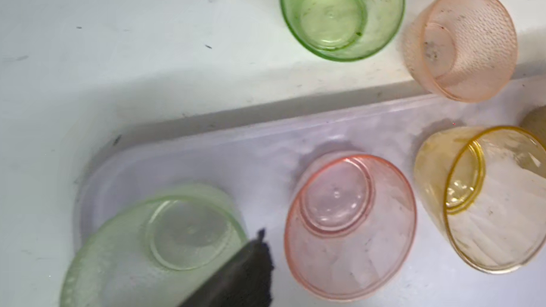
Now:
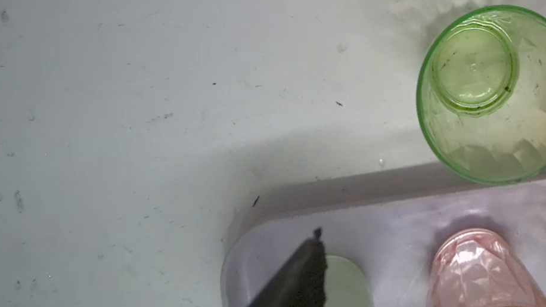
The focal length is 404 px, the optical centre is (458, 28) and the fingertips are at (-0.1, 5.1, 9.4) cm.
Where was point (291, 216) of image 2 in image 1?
[154, 145]
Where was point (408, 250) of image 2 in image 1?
[274, 176]
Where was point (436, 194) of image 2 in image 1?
[299, 121]
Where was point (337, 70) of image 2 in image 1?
[207, 18]
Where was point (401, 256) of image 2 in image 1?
[268, 182]
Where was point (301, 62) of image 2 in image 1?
[172, 10]
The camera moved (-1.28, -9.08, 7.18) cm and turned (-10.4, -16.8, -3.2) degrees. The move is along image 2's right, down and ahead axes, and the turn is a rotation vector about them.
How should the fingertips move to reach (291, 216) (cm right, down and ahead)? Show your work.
In image 1: (154, 145)
Lens distortion: small
Corrected for the turn = (154, 145) rotated by (10.4, 16.8, 3.2) degrees = (312, 46)
Disparity in y = 46 - 216 = -170 px
Pixels from centre = 46 - 28 = 18 px
Depth = (focal length * move down - pixels from centre * move ahead) / disparity = (404 * (-9.08) - 18 * 7.18) / (-170) = (-3668.32 - 129.24) / (-170) = -3797.56 / (-170) = 22.3 cm
Right of the camera ~ -9.3 cm
Down from the camera ~ 9.8 cm
Offset = (right, down, depth) - fingertips = (-9.3, 9.8, 22.3) - (-0.1, 5.1, 9.4) = (-9.2, 4.7, 12.9) cm
If I closed now, would that point be between the fingertips? no
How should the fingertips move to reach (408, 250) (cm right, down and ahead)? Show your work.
In image 1: (274, 176)
Lens distortion: small
Corrected for the turn = (274, 176) rotated by (10.4, 16.8, 3.2) degrees = (404, 82)
Disparity in y = 82 - 250 = -168 px
Pixels from centre = 82 - 28 = 54 px
Depth = (focal length * move down - pixels from centre * move ahead) / disparity = (404 * (-9.08) - 54 * 7.18) / (-168) = (-3668.32 - 387.72) / (-168) = -4056.04 / (-168) = 24.1 cm
Right of the camera ~ -3.0 cm
Down from the camera ~ 12.3 cm
Offset = (right, down, depth) - fingertips = (-3.0, 12.3, 24.1) - (-0.1, 5.1, 9.4) = (-2.9, 7.2, 14.7) cm
If I closed now, would that point be between the fingertips? no
